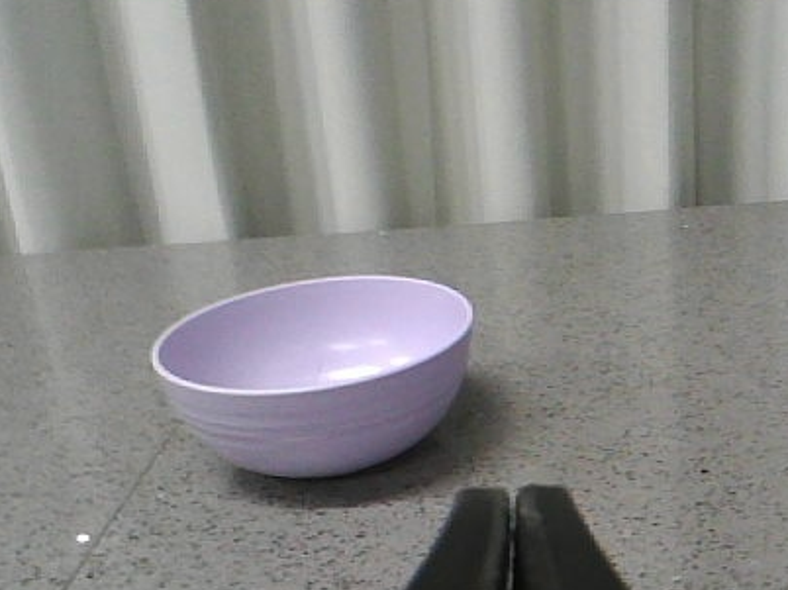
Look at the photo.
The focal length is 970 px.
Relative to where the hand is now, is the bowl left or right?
left
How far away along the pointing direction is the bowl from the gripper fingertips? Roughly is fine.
around 13 inches
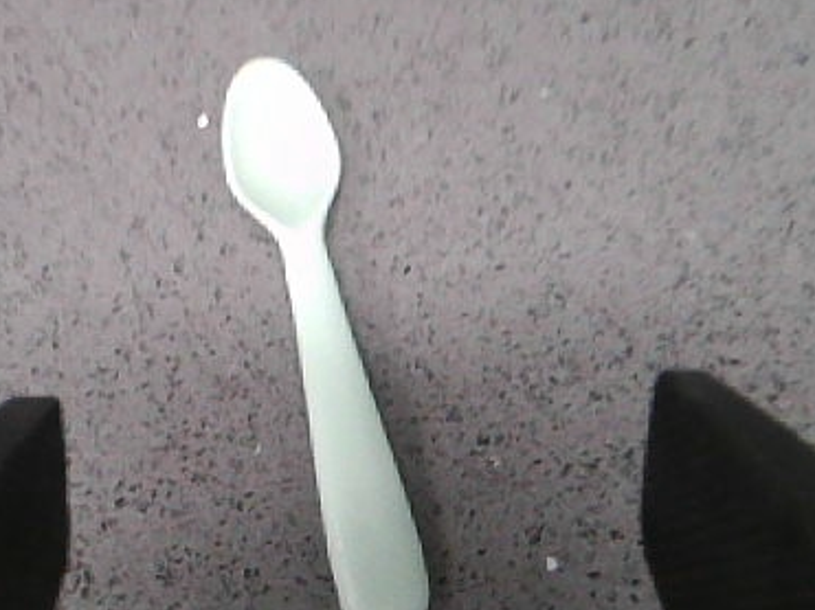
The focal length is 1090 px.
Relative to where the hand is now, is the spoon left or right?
left
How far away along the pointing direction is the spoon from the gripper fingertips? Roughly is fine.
around 8 inches
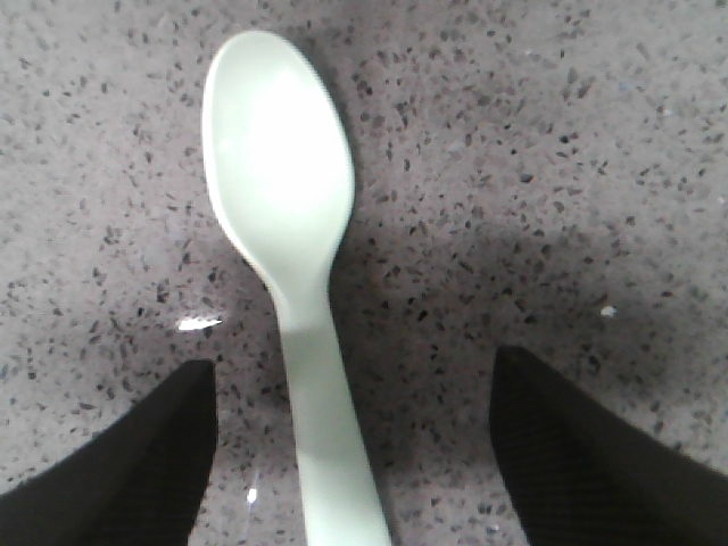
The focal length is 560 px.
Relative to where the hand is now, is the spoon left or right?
left
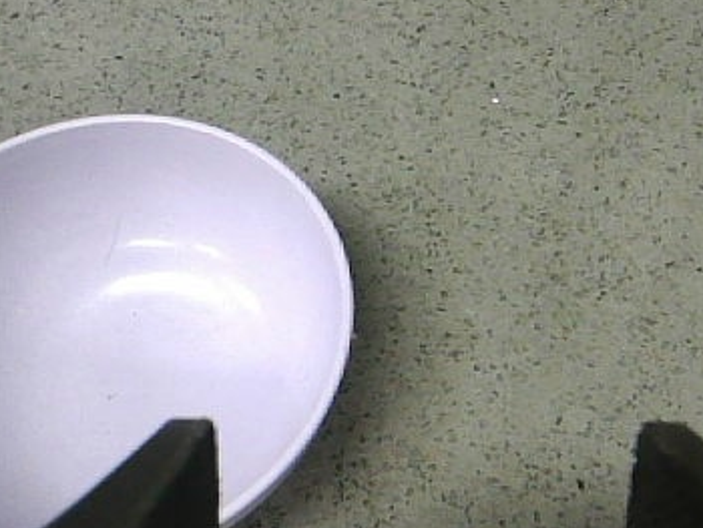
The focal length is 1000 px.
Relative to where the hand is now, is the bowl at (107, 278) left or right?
left
